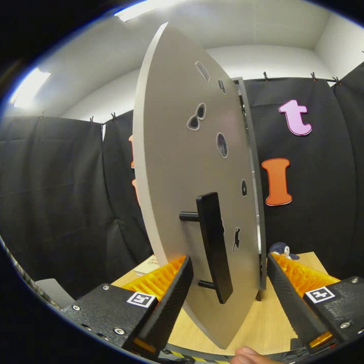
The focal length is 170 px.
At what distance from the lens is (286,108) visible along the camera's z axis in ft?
2.76

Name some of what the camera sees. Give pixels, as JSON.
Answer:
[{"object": "light wooden tabletop", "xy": [260, 323]}, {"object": "grey shoe cabinet door", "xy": [179, 167]}]

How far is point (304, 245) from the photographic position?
795mm

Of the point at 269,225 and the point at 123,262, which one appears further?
the point at 123,262

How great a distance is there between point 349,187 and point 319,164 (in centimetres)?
29.1

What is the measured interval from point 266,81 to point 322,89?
44.8 centimetres

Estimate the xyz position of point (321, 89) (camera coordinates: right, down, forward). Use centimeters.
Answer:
(93.8, -82.7, 69.9)

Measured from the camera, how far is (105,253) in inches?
47.60

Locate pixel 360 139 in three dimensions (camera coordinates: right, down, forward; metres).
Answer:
(1.080, -0.349, 0.539)

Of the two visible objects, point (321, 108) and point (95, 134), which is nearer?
point (321, 108)

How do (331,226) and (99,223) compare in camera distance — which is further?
(99,223)

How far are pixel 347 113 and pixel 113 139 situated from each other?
185.2 cm

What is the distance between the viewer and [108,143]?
1.35m

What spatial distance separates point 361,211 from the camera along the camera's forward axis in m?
0.56

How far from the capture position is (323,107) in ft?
2.35

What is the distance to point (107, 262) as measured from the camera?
1.19 metres

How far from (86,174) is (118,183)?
0.33 meters

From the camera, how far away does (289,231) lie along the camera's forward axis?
0.85 meters
